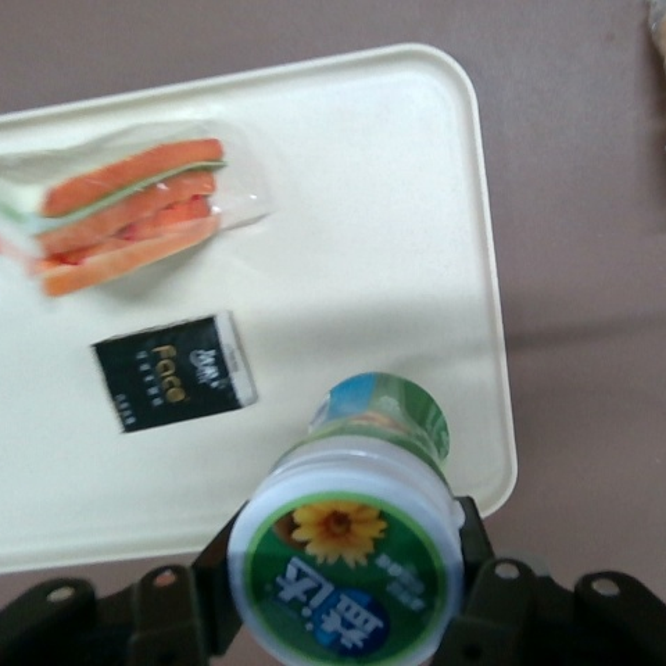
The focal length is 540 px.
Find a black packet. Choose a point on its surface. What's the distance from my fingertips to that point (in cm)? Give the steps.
Where the fingertips would meet: pixel (362, 517), depth ≈ 15.5 cm
Black packet: pixel (182, 371), depth ≈ 28.5 cm
Ahead = object depth − fingertip depth = 28.5 − 15.5 = 13.0 cm
Right of the fingertips ≈ -10.4 cm
Down from the fingertips ≈ -3.3 cm
Distance = √(ahead² + right² + down²) = √(13.0² + (-10.4)² + (-3.3)²) = 17.0 cm
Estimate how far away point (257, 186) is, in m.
0.290
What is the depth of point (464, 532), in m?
0.122
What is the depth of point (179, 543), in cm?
34.0
